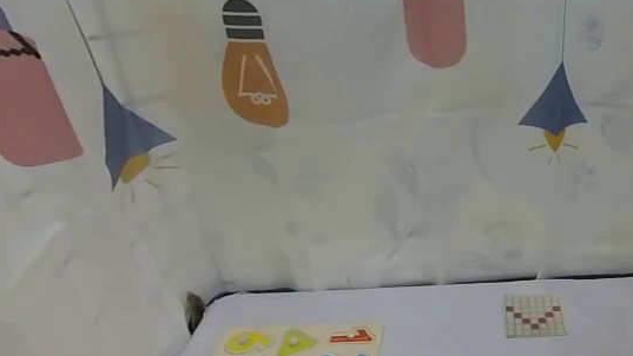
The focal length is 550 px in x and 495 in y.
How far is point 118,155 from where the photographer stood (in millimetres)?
745

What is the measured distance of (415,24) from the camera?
68.3cm

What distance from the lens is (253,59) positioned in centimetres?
74.2

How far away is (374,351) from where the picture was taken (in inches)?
29.79

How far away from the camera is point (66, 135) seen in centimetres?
59.3

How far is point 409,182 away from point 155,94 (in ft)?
1.088

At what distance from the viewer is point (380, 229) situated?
844 millimetres

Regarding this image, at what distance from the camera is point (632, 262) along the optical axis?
2.542 feet

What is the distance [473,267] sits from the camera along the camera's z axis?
847 millimetres

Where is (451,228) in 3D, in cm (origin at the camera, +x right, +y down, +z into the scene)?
(19.6, 8.3, 82.6)

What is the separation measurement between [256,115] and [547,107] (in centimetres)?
37.2

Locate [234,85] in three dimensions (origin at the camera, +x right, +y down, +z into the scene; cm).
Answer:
(-9.5, -12.6, 77.3)

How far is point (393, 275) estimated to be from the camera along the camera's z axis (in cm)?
88.0

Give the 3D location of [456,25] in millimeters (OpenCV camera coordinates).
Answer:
(163, -207, 667)
